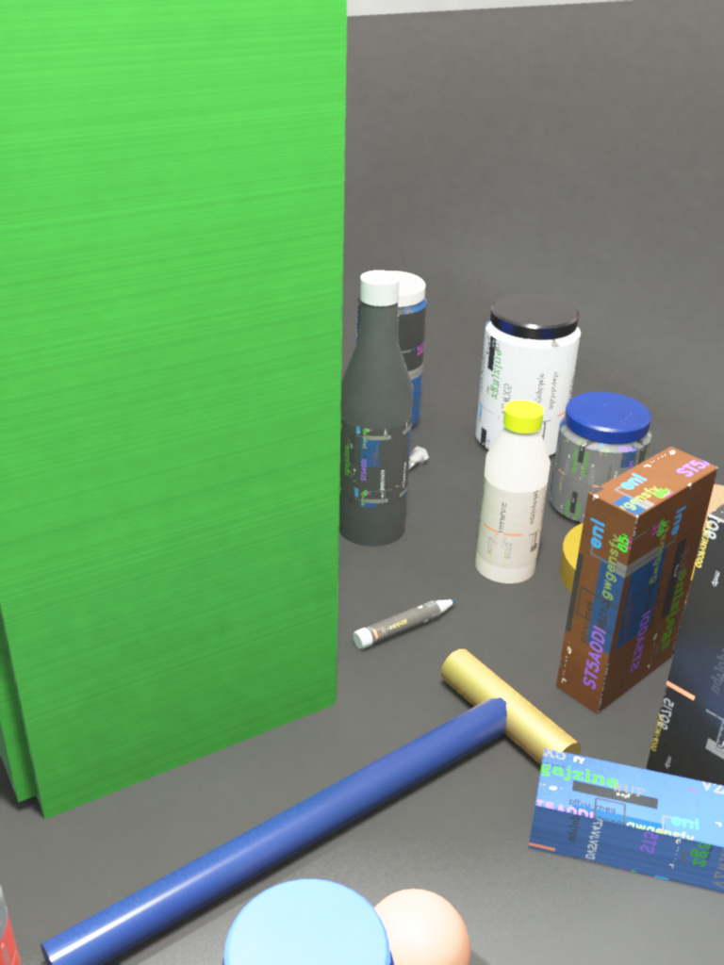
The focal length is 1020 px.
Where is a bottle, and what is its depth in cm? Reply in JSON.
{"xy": [513, 496], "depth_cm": 79.3}
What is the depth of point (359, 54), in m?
2.986
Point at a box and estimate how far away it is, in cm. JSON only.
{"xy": [633, 575], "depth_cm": 65.5}
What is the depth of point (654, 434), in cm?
105.9
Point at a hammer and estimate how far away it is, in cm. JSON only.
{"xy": [315, 816], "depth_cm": 60.2}
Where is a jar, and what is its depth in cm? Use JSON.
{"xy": [527, 362], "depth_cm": 94.6}
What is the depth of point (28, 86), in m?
0.425
